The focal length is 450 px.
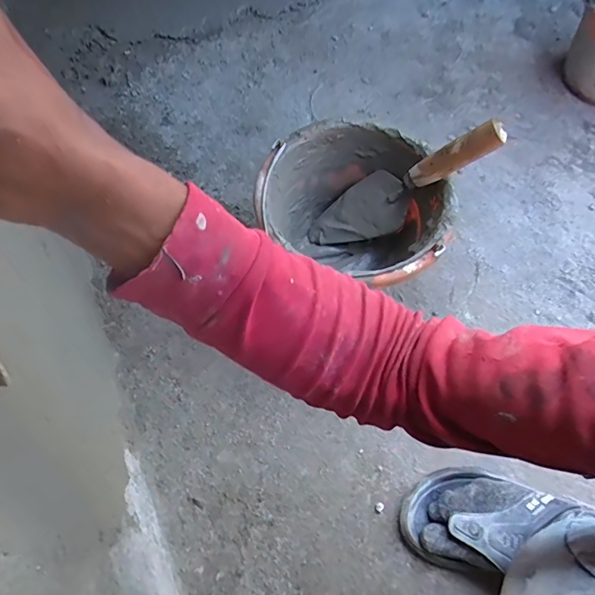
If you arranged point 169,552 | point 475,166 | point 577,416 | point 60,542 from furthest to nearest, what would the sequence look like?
point 475,166
point 169,552
point 60,542
point 577,416

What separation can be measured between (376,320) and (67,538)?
256 mm

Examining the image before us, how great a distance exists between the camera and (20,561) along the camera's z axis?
0.25 m

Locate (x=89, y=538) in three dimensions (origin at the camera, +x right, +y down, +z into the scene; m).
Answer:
(-0.155, 0.179, 0.336)

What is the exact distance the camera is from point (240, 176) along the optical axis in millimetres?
779

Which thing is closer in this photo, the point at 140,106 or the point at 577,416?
the point at 577,416

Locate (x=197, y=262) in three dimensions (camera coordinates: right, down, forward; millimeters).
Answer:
(-50, -18, 224)

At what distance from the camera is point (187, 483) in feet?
1.85

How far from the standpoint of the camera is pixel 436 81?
34.75 inches

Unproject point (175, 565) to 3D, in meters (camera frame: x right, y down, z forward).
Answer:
(-0.140, 0.309, 0.520)

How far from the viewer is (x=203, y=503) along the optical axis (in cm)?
55.7

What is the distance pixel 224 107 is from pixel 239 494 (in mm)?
665

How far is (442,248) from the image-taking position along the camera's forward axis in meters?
0.54

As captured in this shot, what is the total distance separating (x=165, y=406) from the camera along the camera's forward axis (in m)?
0.60

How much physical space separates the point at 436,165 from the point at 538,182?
13.39 inches

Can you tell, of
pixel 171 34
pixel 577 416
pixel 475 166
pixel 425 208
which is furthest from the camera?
pixel 171 34

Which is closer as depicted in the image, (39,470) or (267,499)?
(39,470)

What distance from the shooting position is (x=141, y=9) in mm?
931

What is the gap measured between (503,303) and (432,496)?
0.31m

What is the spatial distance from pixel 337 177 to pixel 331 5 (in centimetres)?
50.4

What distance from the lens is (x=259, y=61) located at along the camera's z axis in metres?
0.89

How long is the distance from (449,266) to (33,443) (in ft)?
1.98
